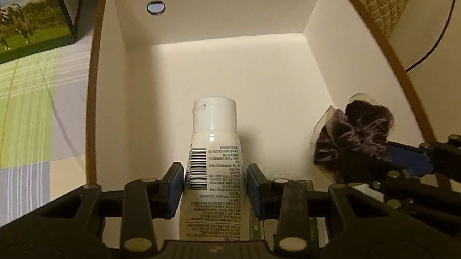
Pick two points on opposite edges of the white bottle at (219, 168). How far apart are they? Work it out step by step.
True size ≈ 3.1 cm
Edge pixels: (187, 168), (243, 168)
Size in the image = 243 - 187 = 56 px
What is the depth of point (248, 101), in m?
0.29
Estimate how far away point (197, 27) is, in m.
0.30
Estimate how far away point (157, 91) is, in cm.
28.7
